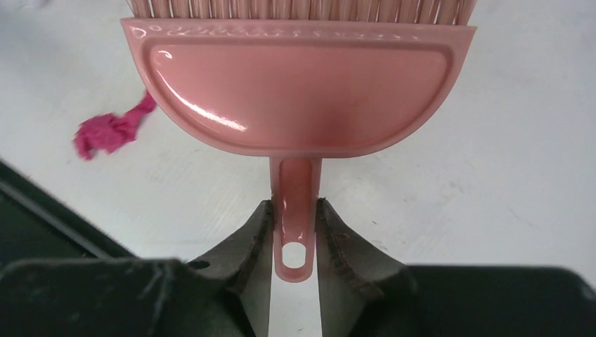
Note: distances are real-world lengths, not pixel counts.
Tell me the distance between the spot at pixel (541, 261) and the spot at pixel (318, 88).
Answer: 33.8 centimetres
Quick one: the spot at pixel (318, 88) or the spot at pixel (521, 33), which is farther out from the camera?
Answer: the spot at pixel (521, 33)
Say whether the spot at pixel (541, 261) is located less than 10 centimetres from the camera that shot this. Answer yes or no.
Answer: no
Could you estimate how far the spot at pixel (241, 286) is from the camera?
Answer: 6.3 centimetres
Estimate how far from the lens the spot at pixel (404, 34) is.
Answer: 8.8 centimetres
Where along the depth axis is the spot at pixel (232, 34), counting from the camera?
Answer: 8.9 centimetres
